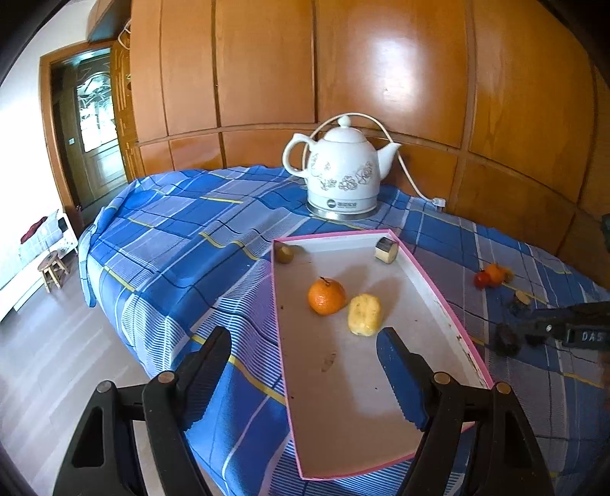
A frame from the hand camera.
Q1. For a robot that picked up the brown fruit at column 284, row 253, which way would it carry it to reach the cut block at column 386, row 250, left or right in the frame?
A1. right

Q2. Seen from the camera, does the pink-rimmed tray at column 335, row 412 have to move closer or farther to get over to the cut block at column 386, row 250?
A2. farther

Q3. Does the yellow peeled chunk come in wider than 90 millimetres? Return a boolean.
A3. False

